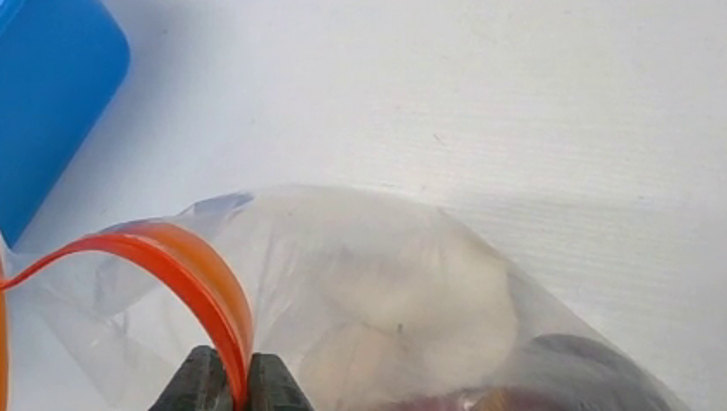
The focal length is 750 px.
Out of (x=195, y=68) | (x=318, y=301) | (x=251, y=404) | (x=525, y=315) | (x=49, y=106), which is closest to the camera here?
(x=251, y=404)

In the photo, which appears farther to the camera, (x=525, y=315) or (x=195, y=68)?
(x=195, y=68)

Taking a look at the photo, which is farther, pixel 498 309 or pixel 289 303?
pixel 289 303

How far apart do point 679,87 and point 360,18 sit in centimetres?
17.0

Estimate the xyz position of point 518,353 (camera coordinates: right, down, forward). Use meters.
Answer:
(0.069, 0.067, 0.344)

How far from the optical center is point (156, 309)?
41.1 centimetres

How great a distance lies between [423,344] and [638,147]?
0.435 feet

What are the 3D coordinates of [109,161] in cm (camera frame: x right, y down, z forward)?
(-16.2, -2.8, 46.1)

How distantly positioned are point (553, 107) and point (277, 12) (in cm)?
17.7

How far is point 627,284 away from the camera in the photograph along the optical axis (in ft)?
1.132

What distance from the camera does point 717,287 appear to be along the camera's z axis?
0.334m

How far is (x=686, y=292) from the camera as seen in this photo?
13.24 inches

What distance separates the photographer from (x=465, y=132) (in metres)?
0.396

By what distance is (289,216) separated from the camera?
401 millimetres

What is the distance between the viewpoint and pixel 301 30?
1.479 feet

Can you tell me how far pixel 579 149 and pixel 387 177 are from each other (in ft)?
0.304

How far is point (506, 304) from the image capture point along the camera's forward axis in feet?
1.158

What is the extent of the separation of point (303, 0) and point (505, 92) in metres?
0.140

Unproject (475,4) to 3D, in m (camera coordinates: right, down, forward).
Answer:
(0.057, -0.106, 0.420)

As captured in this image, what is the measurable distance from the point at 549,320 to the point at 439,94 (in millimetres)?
133

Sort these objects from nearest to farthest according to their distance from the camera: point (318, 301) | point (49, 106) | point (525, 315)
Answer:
point (525, 315) < point (318, 301) < point (49, 106)

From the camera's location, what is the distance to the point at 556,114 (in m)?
0.384
